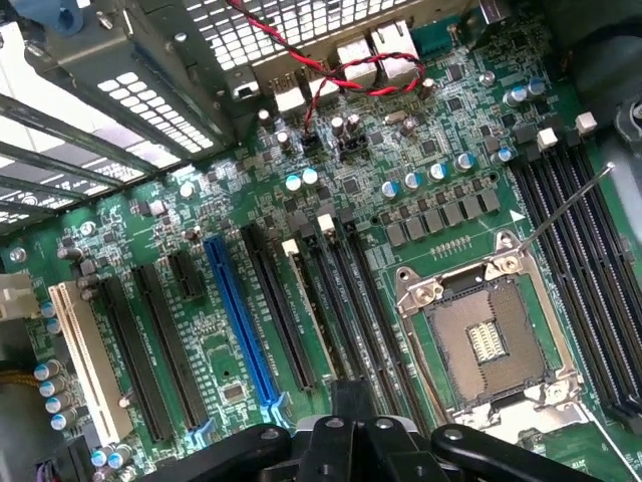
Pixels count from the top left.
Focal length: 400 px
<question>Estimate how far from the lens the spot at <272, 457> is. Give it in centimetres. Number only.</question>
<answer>9.5</answer>
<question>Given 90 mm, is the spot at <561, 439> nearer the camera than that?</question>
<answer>No.</answer>
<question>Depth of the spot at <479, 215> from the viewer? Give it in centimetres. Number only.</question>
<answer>20.7</answer>
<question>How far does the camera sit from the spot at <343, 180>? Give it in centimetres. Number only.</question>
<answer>21.1</answer>
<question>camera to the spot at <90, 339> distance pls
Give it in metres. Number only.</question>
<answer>0.203</answer>
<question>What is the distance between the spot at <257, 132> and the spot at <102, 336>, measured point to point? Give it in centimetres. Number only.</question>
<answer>13.9</answer>
